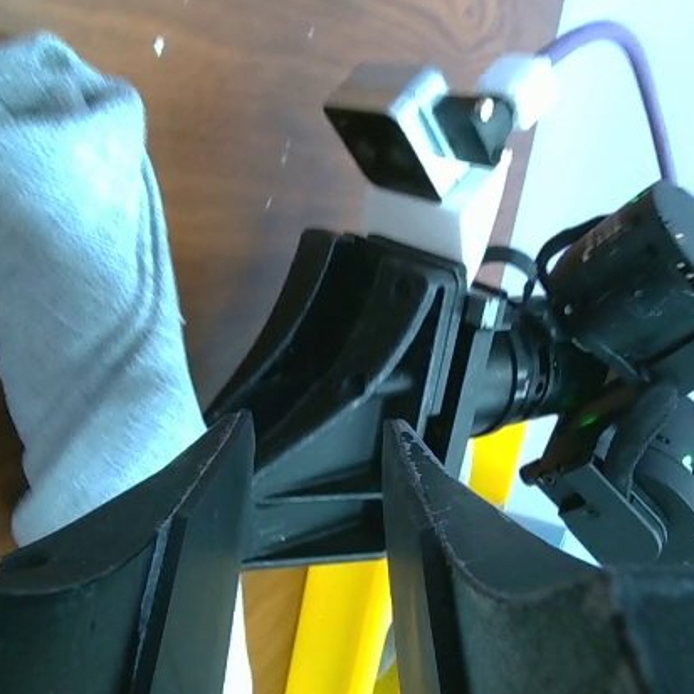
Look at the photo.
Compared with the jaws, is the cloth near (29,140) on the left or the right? left
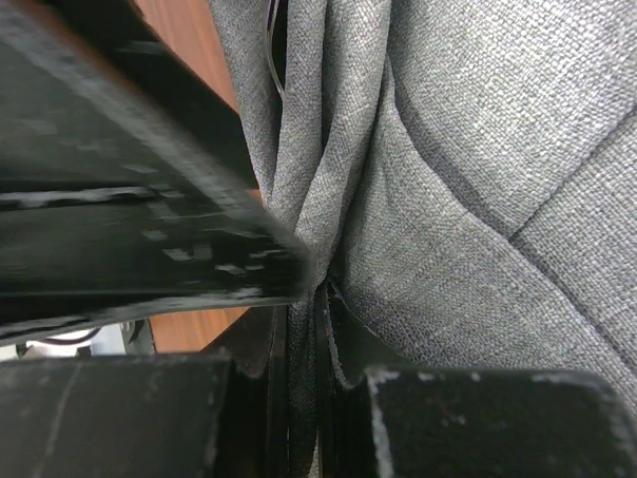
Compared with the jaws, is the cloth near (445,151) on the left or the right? right
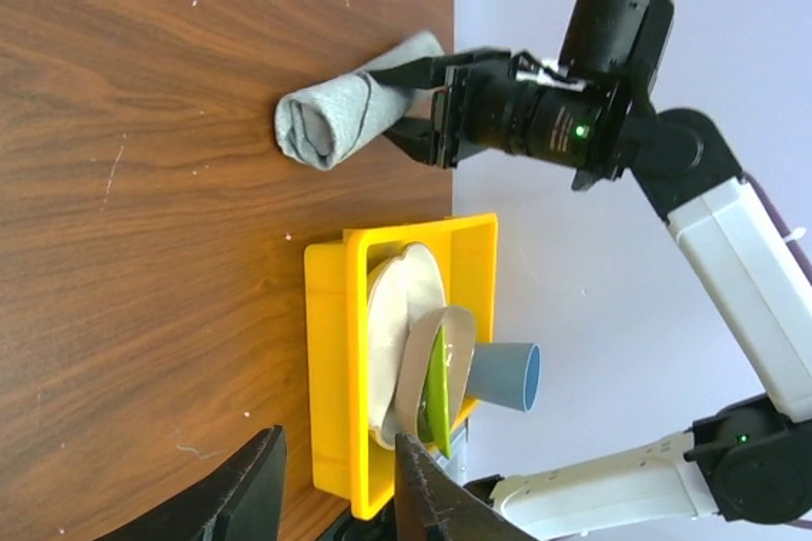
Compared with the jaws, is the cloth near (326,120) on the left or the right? left
